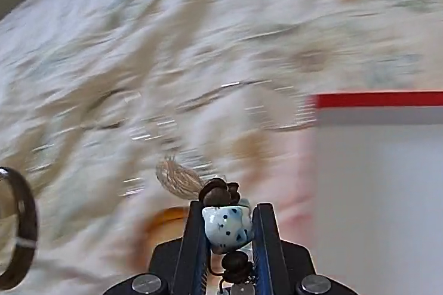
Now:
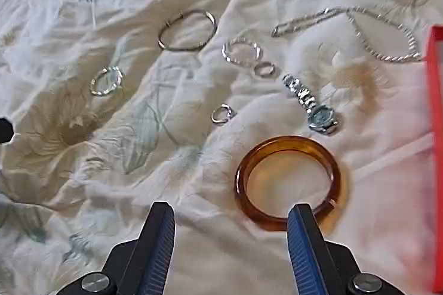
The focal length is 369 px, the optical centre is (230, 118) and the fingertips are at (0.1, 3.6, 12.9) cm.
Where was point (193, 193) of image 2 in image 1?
[102, 256]
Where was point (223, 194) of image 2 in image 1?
[129, 257]
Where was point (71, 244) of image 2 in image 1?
out of view
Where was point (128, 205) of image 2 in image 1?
[53, 267]
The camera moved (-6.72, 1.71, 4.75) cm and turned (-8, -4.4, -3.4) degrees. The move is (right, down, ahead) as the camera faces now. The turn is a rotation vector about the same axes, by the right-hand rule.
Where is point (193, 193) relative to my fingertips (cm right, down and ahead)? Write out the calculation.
Same point in image 1: (102, 256)
Lens distortion: too large to triangulate
Depth by eye: about 26.4 cm
Right of the camera: about -2.8 cm
Down from the camera: about 5.4 cm
From the fingertips = (right, down, depth) - fingertips = (-2.8, 5.4, 26.4) - (0.1, 3.6, 12.9) = (-2.9, 1.8, 13.5) cm
Would the fingertips close on that exact spot? no
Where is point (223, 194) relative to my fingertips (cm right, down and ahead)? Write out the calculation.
Same point in image 1: (129, 257)
Lens distortion: too large to triangulate
Depth by eye: about 26.4 cm
Right of the camera = (x - centre x) * depth / focal length = (223 - 230) * 26.4 / 369 = -0.5 cm
Down from the camera = (y - centre y) * depth / focal length = (194 - 118) * 26.4 / 369 = 5.4 cm
From the fingertips = (right, down, depth) - fingertips = (-0.5, 5.4, 26.4) - (0.1, 3.6, 12.9) = (-0.6, 1.8, 13.5) cm
Would the fingertips close on that exact spot? no
